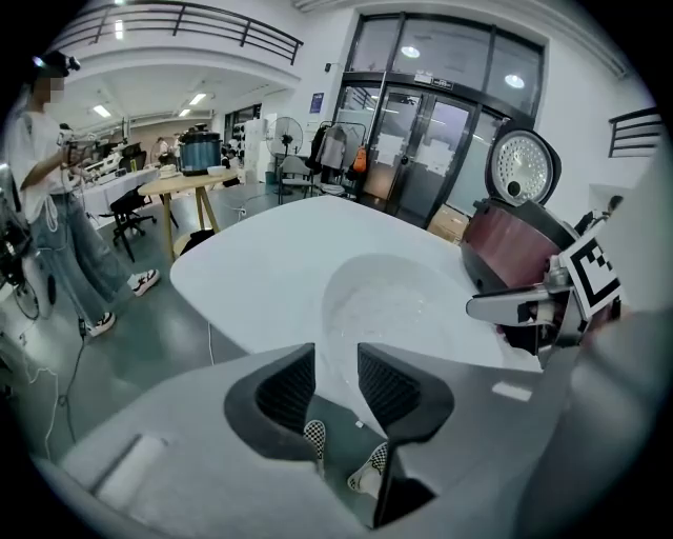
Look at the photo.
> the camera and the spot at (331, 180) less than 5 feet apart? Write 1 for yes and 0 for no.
0
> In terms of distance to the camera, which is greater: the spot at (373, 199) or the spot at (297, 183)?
spot at (373, 199)
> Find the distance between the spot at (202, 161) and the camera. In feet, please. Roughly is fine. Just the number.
2
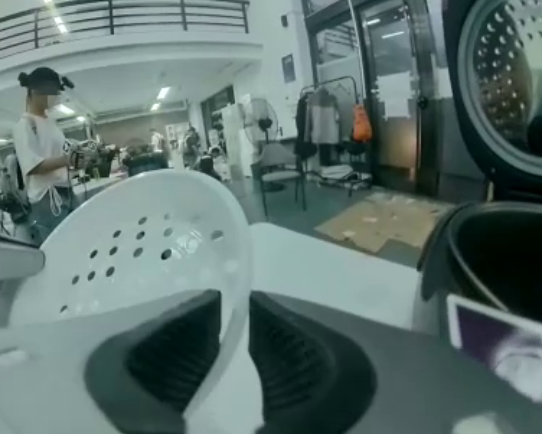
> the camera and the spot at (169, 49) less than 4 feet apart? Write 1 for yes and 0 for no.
0
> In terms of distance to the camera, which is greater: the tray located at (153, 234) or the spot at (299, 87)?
spot at (299, 87)
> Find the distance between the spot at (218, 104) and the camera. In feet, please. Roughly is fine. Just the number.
15
